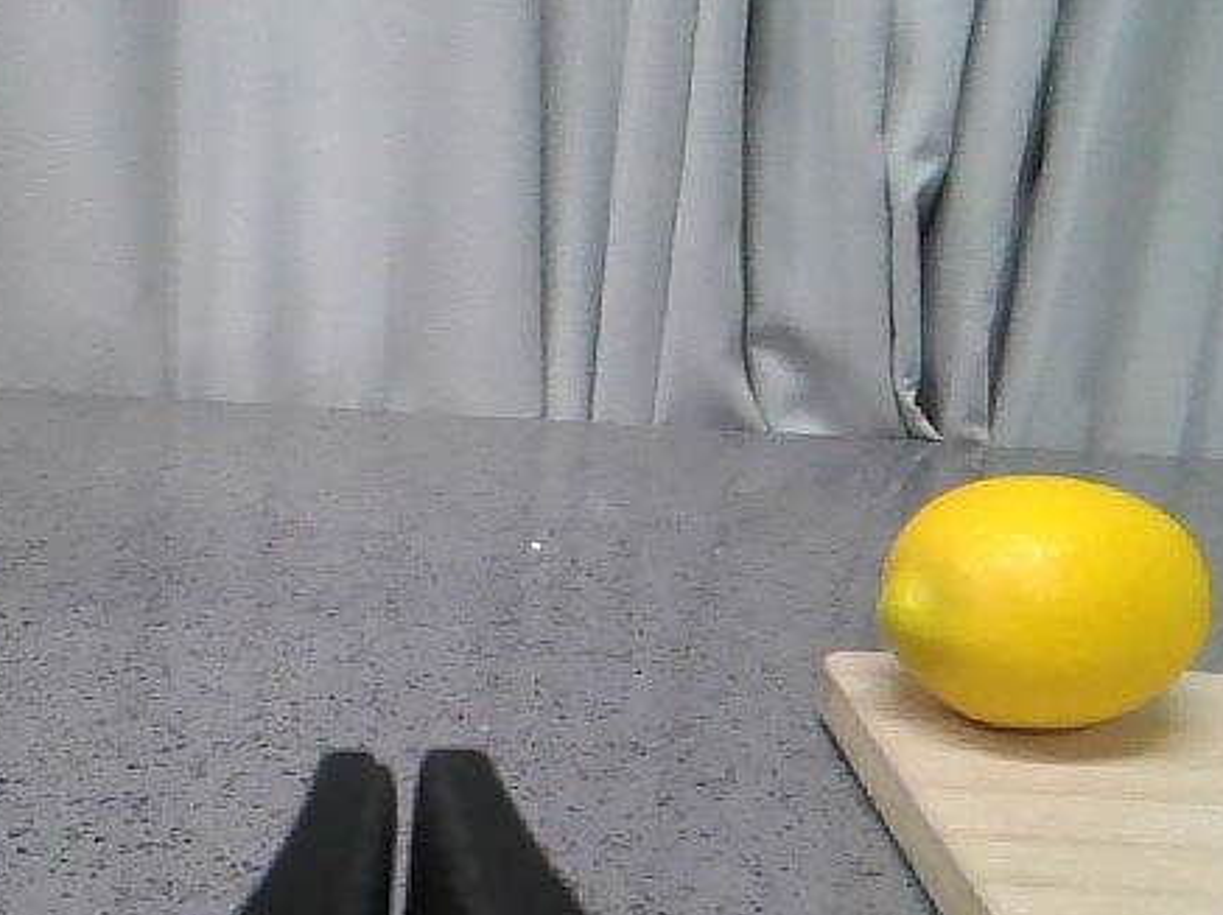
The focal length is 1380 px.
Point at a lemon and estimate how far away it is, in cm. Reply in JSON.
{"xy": [1048, 600], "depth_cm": 33.3}
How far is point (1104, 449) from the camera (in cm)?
74.6
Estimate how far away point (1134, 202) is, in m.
0.709
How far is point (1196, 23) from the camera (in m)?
0.690
